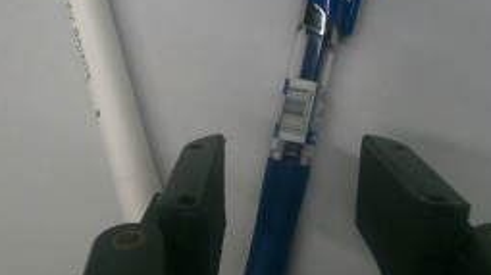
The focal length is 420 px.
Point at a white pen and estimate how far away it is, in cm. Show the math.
Position in the image: (93, 56)
Opposite edges: (85, 67), (124, 56)
Apparent span = sqrt((124 - 85)^2 + (67 - 56)^2) = 41 px
True span ≈ 1.2 cm
Depth = focal length * true span / apparent span = 420 * 1.2 / 41 = 12.3 cm
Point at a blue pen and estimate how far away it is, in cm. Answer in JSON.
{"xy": [310, 93], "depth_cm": 11.1}
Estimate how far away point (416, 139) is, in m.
0.11
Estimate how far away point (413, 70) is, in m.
0.11
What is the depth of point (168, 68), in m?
0.13
